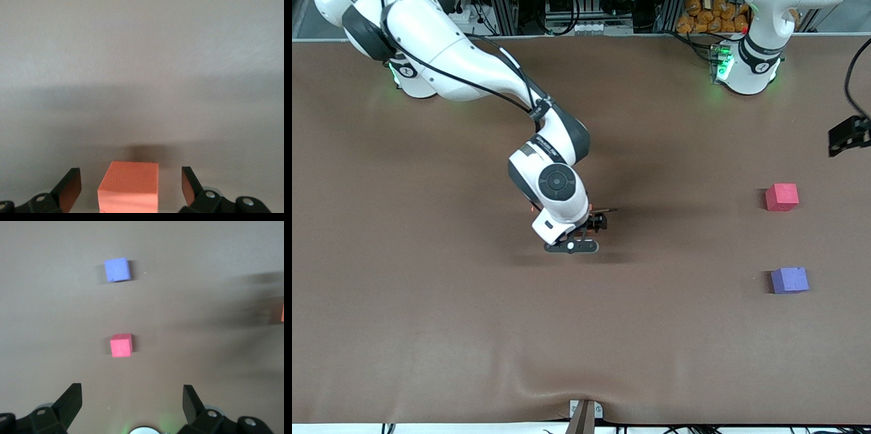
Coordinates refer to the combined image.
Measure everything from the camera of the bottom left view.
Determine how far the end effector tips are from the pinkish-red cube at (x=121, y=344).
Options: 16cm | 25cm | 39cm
39cm
